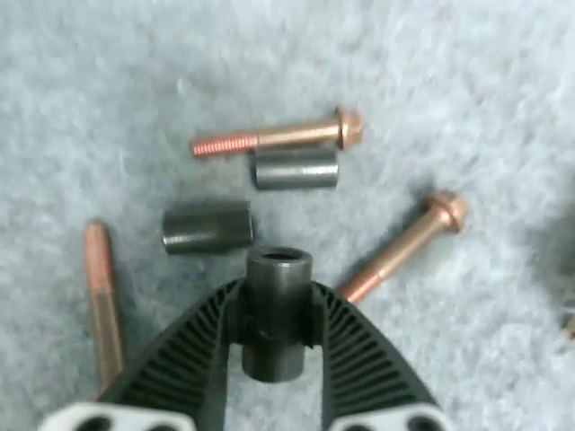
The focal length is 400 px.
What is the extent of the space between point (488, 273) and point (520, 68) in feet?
0.35

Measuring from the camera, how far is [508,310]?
0.16 m

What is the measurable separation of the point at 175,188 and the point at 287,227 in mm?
50

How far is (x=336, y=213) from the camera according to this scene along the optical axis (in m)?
0.17

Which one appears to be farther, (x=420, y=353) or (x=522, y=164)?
(x=522, y=164)

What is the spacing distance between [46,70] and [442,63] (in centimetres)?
18.6

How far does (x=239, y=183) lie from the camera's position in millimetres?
173

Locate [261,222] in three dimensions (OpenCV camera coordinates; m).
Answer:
(-0.015, 0.003, 0.168)

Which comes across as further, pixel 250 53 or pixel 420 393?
pixel 250 53

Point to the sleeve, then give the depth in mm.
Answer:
(279, 270), 110 mm

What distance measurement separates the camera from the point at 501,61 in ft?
0.66

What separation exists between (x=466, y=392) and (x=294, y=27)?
17.8 centimetres

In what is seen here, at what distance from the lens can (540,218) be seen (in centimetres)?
17.6

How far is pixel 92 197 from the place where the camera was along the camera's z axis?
0.547ft

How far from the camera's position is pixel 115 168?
17.2cm

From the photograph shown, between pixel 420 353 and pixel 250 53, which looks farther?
pixel 250 53

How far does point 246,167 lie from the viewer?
17.6cm

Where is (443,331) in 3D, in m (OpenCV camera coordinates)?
(0.056, 0.045, 0.157)

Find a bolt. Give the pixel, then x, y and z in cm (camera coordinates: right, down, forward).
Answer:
[404,245], at (4.2, 1.2, 15.9)
